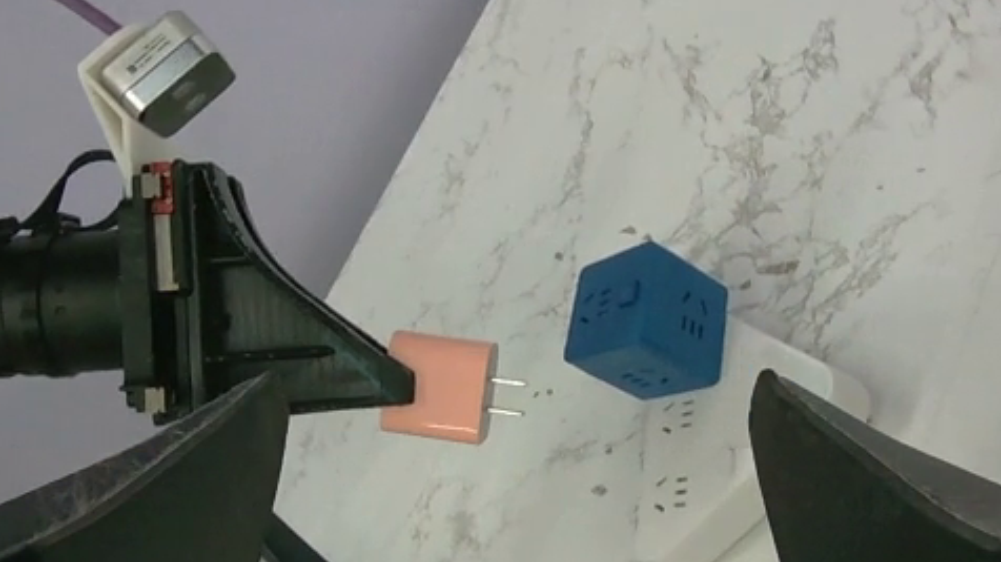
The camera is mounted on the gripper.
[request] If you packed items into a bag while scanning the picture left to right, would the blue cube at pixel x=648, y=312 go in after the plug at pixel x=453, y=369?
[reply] yes
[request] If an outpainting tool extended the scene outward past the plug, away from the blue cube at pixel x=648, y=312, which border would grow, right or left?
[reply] left
